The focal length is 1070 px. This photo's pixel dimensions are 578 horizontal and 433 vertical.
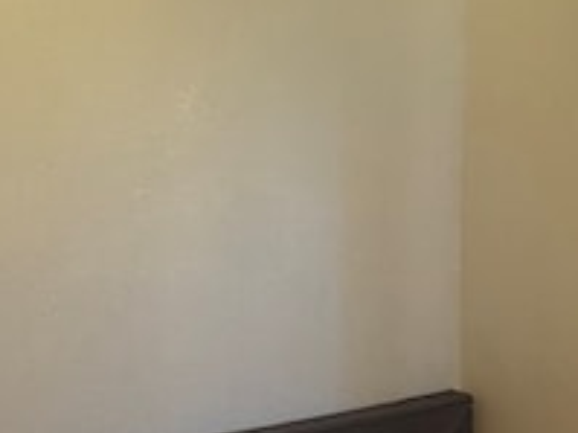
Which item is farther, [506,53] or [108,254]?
[506,53]

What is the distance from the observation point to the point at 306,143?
381cm

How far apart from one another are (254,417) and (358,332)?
1.70 feet

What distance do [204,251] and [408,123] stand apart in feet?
3.24

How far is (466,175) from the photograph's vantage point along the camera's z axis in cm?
423

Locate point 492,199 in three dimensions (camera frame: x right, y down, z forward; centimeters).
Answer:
(80, -7, 413)

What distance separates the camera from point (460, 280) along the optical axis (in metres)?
4.27

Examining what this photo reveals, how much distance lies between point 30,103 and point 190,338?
888 millimetres

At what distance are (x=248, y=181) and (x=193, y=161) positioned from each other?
22 cm

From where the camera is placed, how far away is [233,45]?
3613 mm

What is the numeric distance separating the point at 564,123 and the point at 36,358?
6.37 ft

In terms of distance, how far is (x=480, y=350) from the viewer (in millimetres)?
4201

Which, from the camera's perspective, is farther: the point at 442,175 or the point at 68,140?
the point at 442,175

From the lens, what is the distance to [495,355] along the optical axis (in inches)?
163

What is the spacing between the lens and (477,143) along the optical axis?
4.17 m

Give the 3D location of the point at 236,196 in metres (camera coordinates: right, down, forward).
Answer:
(-0.16, -0.07, 3.66)

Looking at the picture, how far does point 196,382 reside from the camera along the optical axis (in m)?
3.59

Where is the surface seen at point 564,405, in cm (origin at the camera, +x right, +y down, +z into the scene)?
(102, 70, 385)

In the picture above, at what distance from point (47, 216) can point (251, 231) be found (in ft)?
2.29

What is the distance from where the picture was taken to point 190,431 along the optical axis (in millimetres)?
3587
